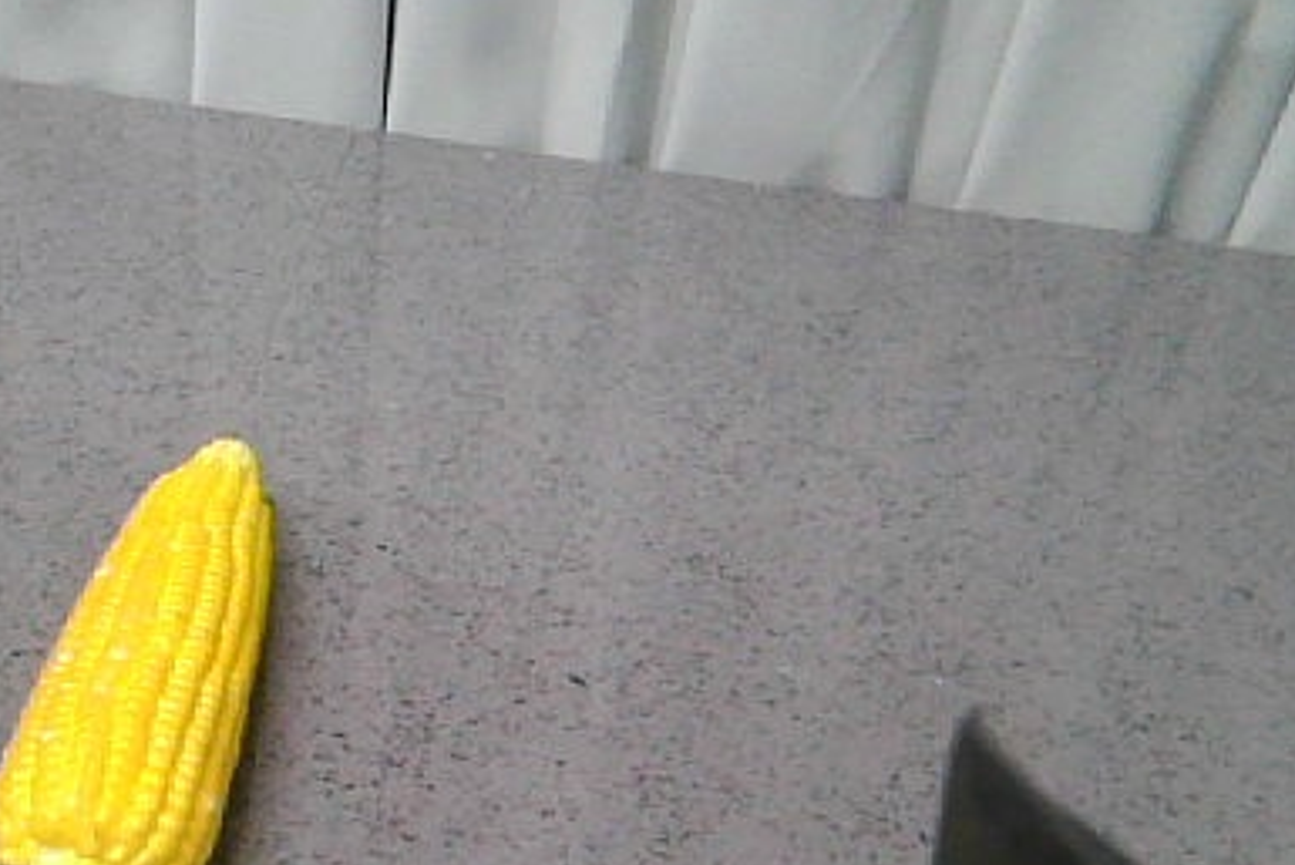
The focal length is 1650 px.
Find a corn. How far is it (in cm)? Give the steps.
Pixel: (142, 695)
Edges: (53, 651), (246, 738)
Size in the image = √((246 - 53)² + (738 - 651)²) = 212 px
Real size ≈ 5.1 cm
Depth = focal length · real size / size in the image = 1650 · 5.1 / 212 = 39.7 cm
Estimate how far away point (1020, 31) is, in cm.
71.7
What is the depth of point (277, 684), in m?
0.461
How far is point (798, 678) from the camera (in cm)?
48.5
